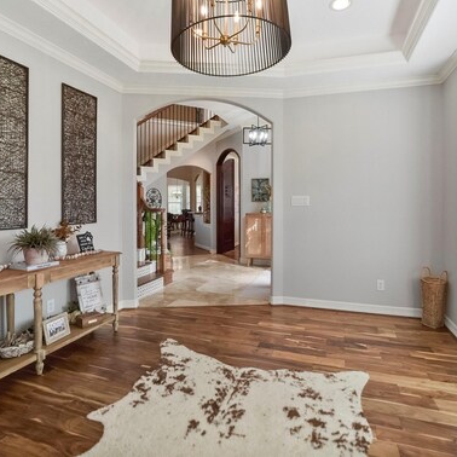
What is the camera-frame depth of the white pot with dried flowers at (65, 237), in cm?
293.9
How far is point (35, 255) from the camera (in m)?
2.563
